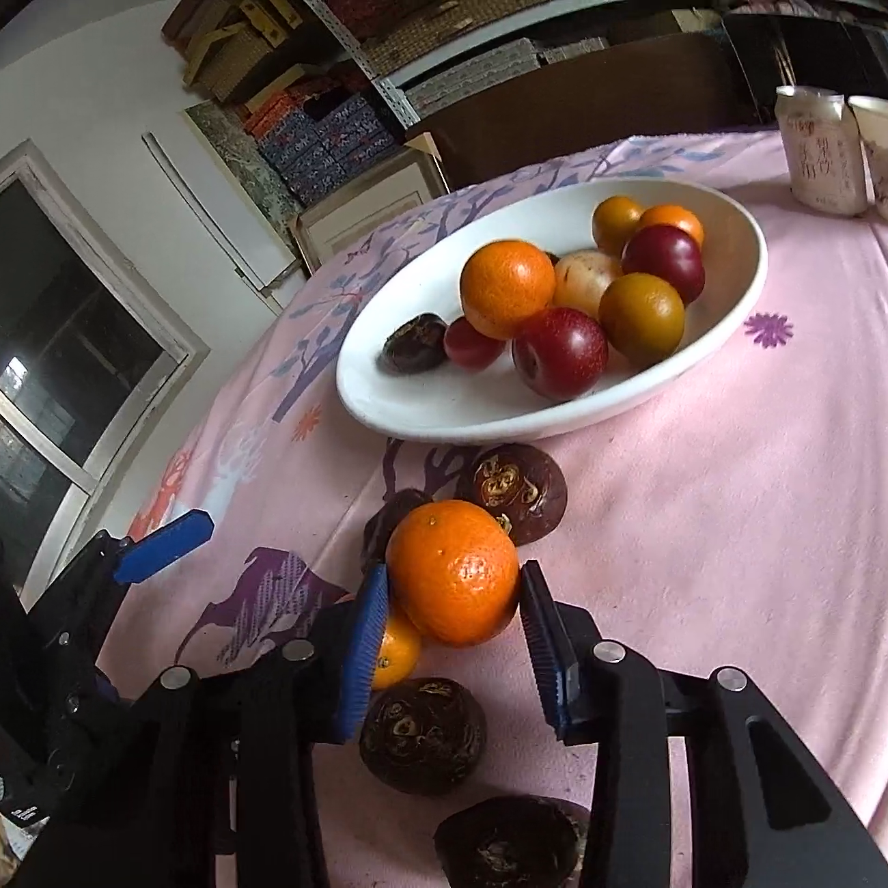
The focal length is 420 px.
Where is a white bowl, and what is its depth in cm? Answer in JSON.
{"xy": [451, 405], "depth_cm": 21.1}
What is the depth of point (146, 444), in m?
1.02
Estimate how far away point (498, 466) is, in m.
0.15
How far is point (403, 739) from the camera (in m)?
0.11
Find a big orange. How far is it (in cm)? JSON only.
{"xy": [451, 559], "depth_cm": 11.3}
